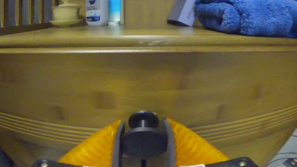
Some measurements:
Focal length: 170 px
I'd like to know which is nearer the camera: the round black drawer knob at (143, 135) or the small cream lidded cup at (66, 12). Pretty sure it's the round black drawer knob.
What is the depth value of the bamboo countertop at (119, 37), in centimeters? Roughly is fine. I'd say 15cm.
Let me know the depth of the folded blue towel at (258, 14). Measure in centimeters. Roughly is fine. Somewhere near 15cm.
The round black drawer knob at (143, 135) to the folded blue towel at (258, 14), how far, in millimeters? Around 176mm, point to point.
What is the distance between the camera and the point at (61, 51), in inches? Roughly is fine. Approximately 6in.
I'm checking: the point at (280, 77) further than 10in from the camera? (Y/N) N
